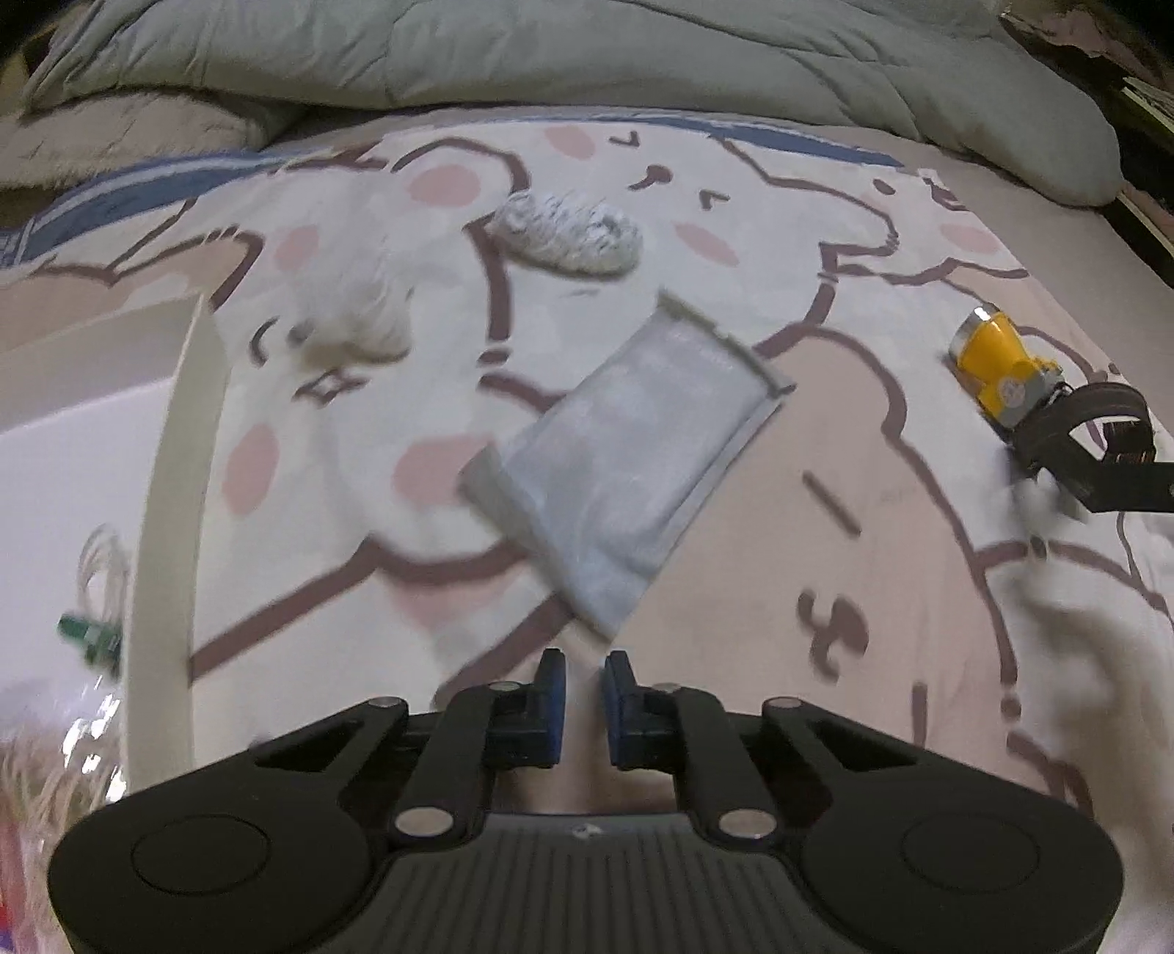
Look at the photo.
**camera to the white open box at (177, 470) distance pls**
17.3 centimetres

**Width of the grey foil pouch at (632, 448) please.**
7.4 centimetres

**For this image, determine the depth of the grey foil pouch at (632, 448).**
21.5 centimetres

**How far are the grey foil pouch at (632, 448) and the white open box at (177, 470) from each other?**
18.6 centimetres

